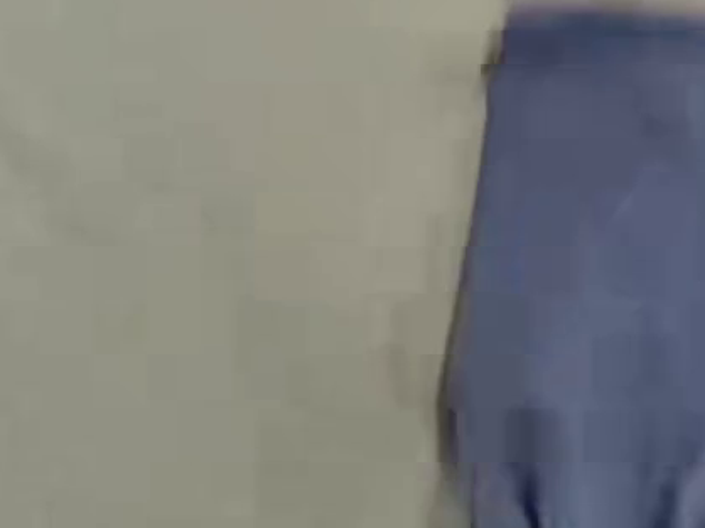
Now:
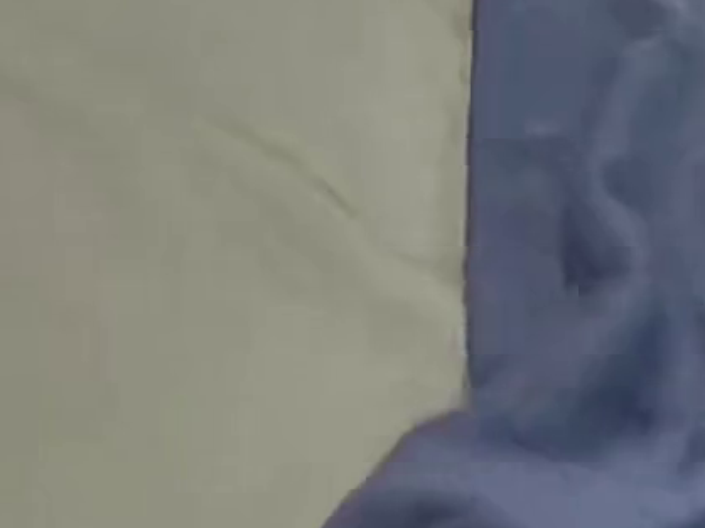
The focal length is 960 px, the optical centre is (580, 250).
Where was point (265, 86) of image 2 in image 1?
[276, 163]
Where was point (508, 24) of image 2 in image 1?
[524, 122]
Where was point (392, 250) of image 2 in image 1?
[384, 348]
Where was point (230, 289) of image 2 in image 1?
[221, 369]
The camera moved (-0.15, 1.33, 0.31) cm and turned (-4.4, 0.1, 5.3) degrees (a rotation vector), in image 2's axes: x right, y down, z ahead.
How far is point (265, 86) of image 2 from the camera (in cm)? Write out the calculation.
Match in image 1: (276, 163)
Lens distortion: too large to triangulate
Depth by eye ≈ 36.6 cm
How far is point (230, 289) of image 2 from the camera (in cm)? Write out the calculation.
Match in image 1: (221, 369)
Lens distortion: too large to triangulate
Depth by eye ≈ 28.0 cm
